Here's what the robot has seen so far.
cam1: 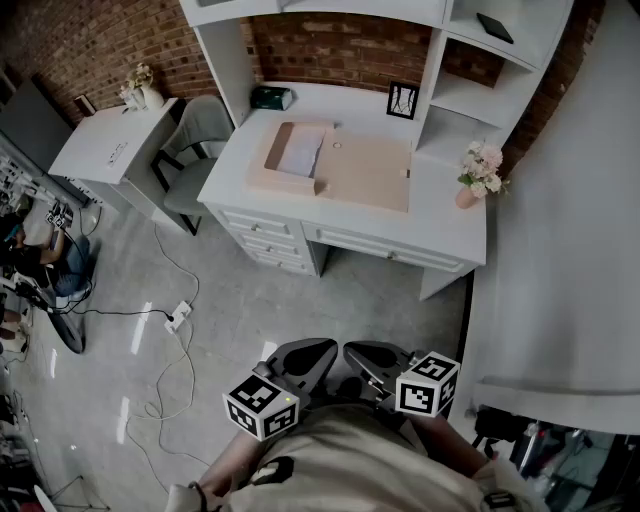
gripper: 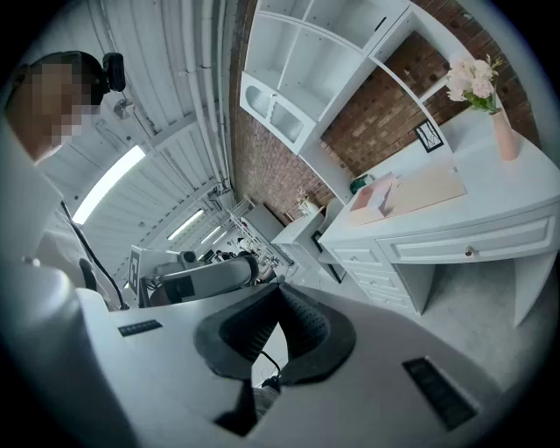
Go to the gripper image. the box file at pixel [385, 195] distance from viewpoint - 1.8 ft
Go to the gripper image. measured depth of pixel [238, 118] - 4.9 ft
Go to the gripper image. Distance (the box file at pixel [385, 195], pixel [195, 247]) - 17.3 ft
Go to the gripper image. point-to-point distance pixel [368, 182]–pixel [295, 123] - 2.0 ft
